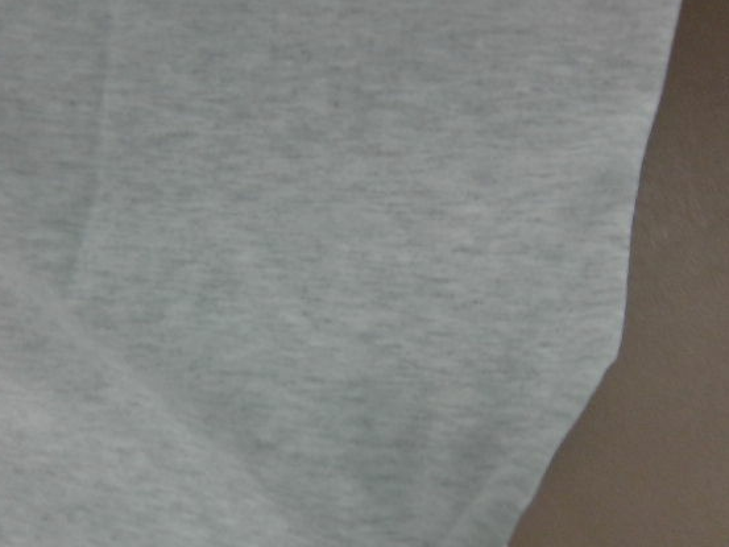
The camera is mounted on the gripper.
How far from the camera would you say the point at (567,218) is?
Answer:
15.1 centimetres
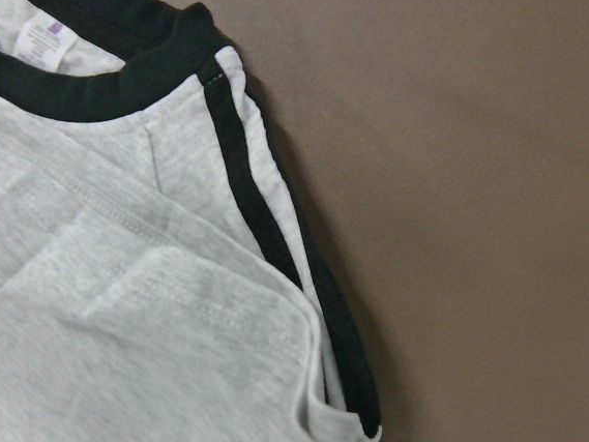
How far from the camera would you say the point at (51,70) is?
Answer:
21.4 centimetres
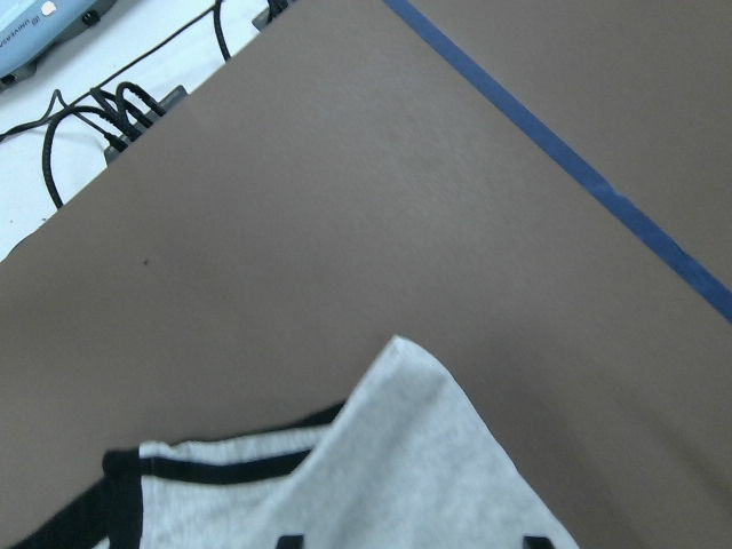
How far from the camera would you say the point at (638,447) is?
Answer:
22.3 centimetres
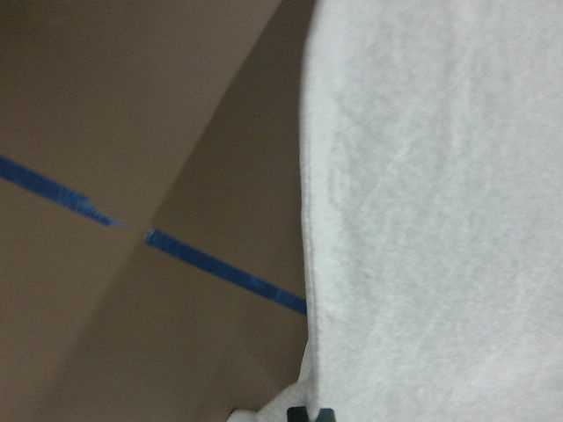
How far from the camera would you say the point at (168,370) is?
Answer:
28.0 centimetres
